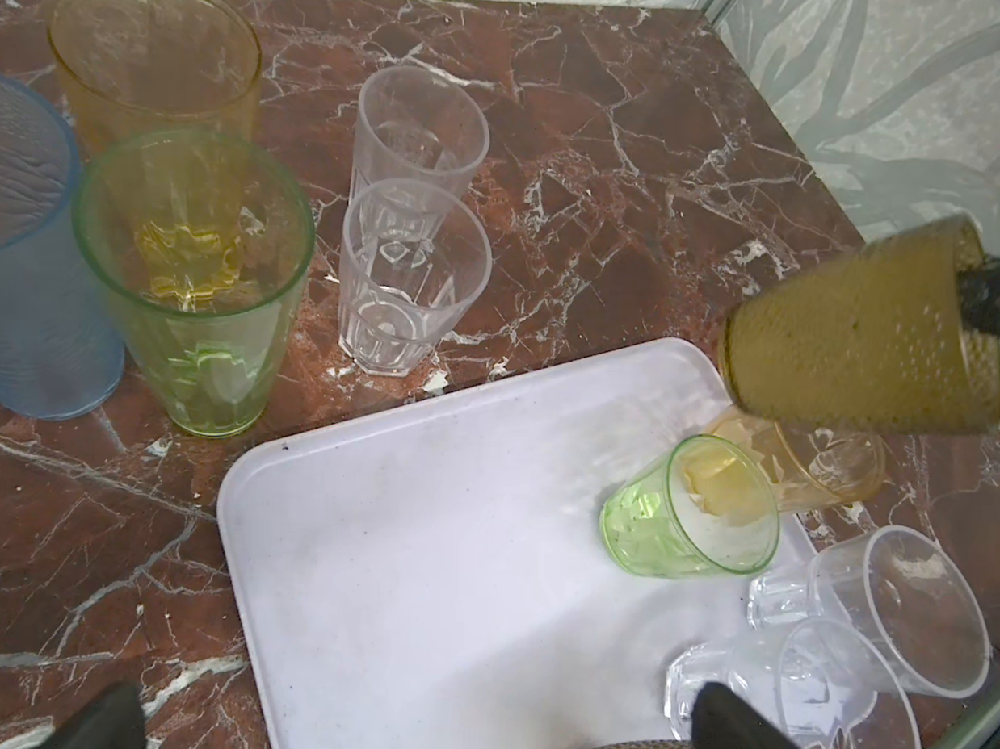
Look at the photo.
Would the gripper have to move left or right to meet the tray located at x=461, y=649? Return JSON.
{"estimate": "right"}

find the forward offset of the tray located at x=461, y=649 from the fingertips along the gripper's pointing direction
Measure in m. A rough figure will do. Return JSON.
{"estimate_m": 0.15}

